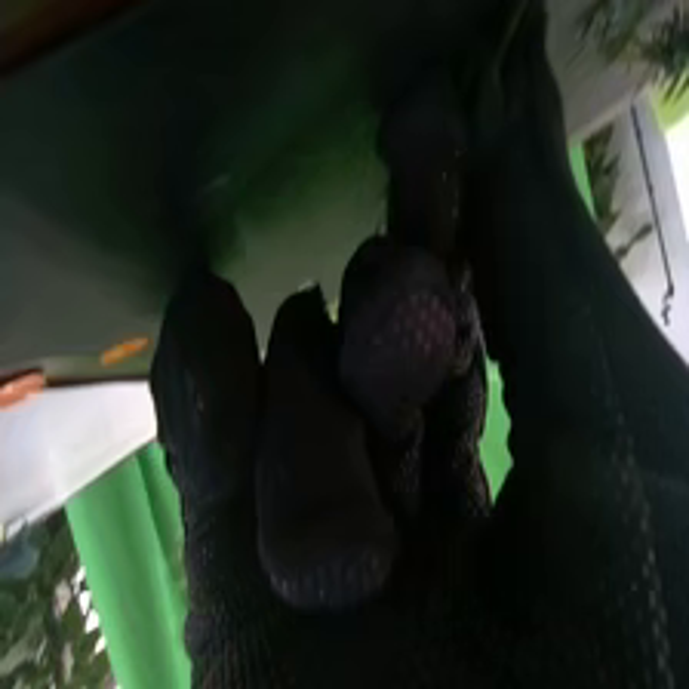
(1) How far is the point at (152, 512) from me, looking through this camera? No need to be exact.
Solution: 4 ft
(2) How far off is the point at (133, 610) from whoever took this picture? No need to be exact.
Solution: 4 ft
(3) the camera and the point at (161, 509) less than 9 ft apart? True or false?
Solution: True
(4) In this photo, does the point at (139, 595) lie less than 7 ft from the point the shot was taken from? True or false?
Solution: True
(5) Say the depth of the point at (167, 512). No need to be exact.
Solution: 4 ft
